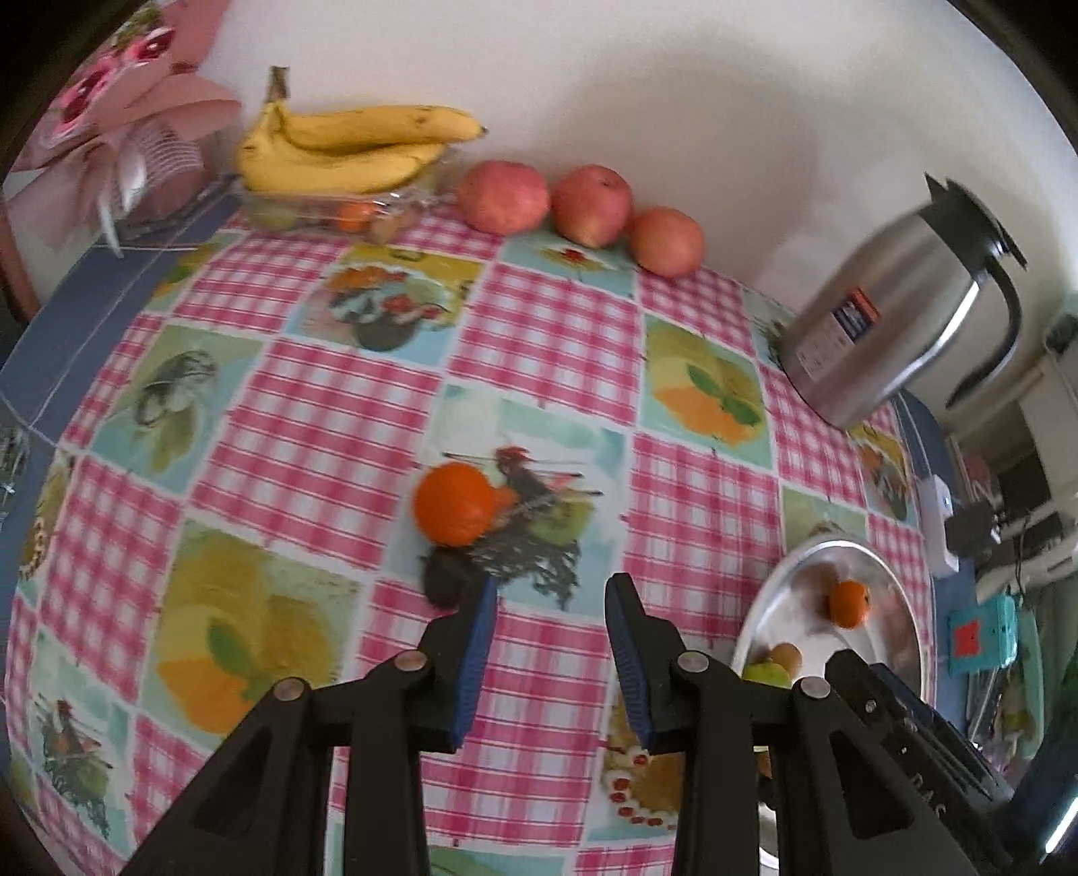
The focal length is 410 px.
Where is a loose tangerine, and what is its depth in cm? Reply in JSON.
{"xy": [453, 504], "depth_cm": 17.6}
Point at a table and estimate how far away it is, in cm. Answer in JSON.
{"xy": [324, 432], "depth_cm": 20.5}
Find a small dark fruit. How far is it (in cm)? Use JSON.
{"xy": [447, 578], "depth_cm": 17.4}
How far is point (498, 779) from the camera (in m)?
0.154
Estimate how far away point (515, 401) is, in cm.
24.3
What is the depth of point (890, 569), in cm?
23.2
